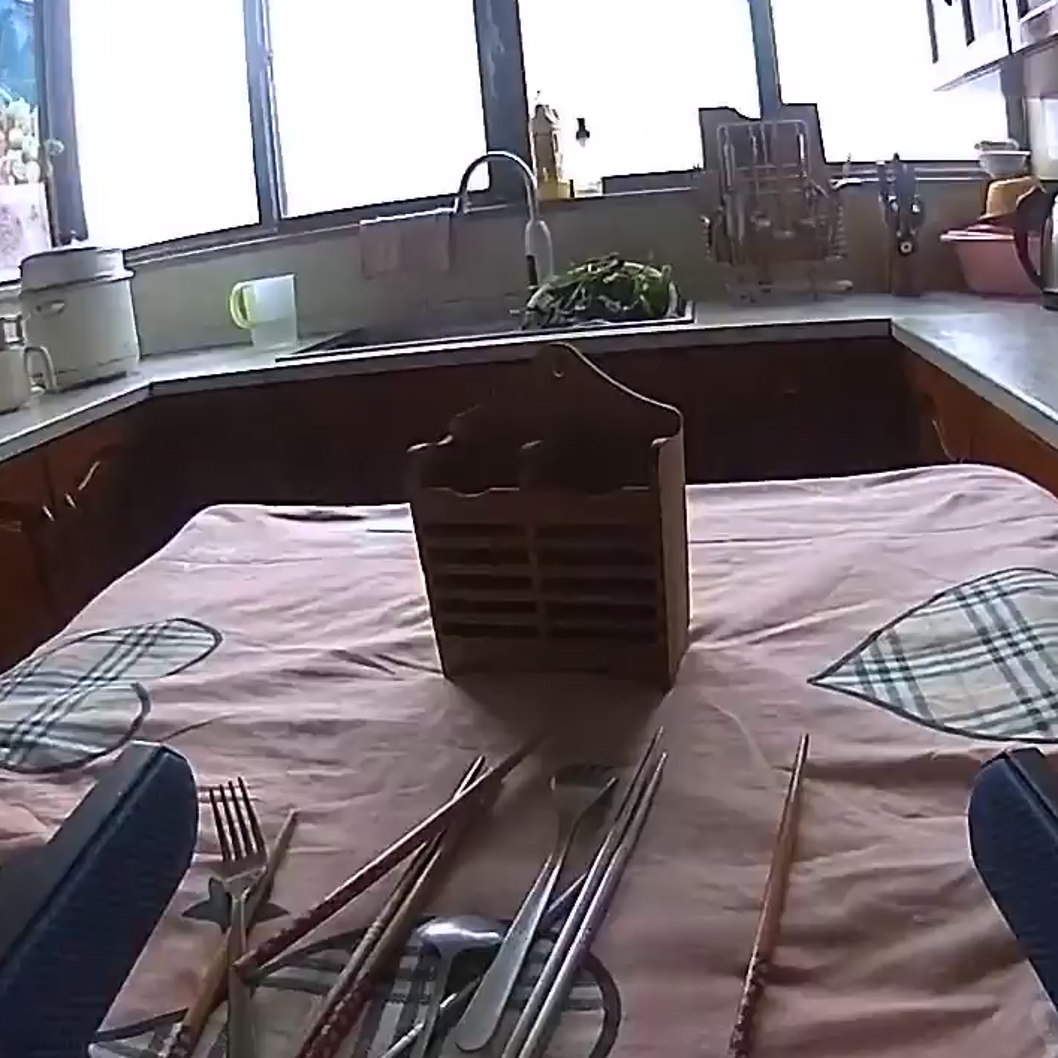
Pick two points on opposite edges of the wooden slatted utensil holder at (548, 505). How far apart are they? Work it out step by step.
Real size ≈ 19.0 cm
Edges: (549, 346), (549, 669)
Apparent size = 669 - 346 = 323 px
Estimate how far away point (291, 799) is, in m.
0.421
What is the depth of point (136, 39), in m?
2.250
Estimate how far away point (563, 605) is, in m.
0.515
